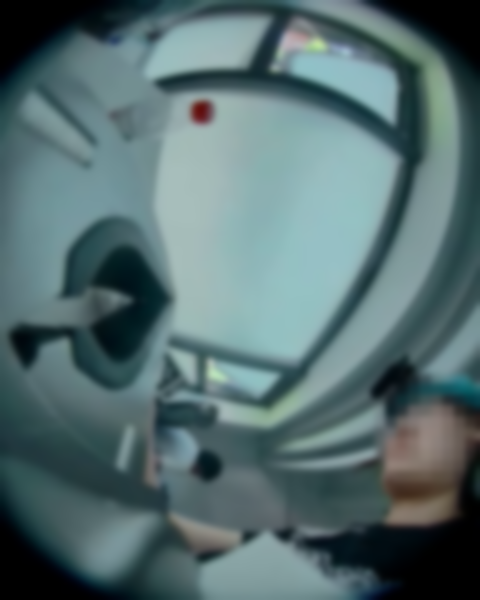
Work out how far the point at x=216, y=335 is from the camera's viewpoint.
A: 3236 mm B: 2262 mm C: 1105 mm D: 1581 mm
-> C: 1105 mm
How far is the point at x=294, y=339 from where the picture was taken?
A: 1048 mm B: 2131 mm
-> A: 1048 mm
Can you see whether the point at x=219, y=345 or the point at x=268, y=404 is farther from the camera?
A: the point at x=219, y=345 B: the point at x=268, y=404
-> B: the point at x=268, y=404
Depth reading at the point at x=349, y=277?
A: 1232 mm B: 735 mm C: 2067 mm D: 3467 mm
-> B: 735 mm
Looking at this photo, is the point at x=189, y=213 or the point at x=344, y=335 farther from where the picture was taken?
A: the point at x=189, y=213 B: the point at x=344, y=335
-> B: the point at x=344, y=335
